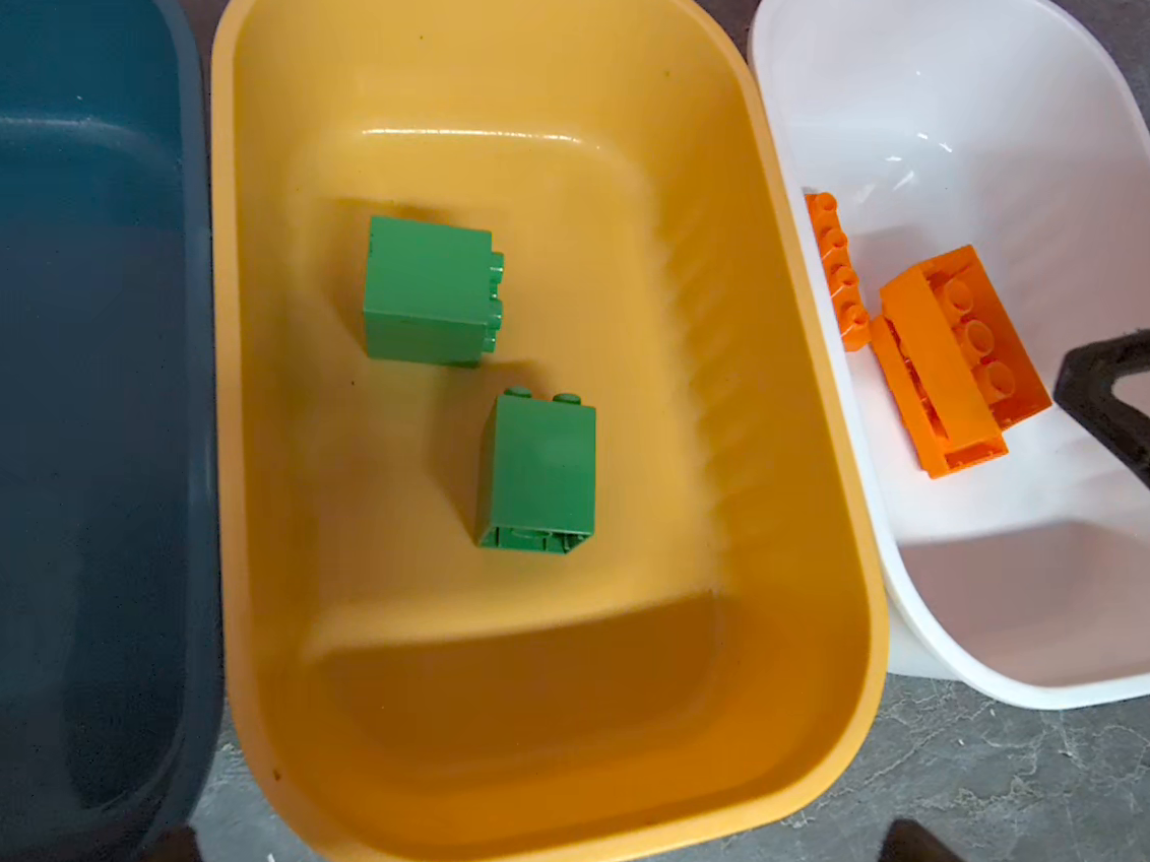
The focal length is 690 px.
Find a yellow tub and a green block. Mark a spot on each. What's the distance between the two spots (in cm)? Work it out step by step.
Yellow tub: at (502, 716), depth ≈ 21.4 cm
Green block: at (435, 271), depth ≈ 21.5 cm
Difference in the image plane ≈ 13.1 cm
Depth difference = 21.5 - 21.4 = 0.1 cm
Distance = sqrt(difference in the image plane^2 + depth difference^2) = sqrt(13.1^2 + 0.1^2) = 13.1 cm
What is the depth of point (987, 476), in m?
0.280
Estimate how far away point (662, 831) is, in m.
0.155
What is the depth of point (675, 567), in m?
0.240
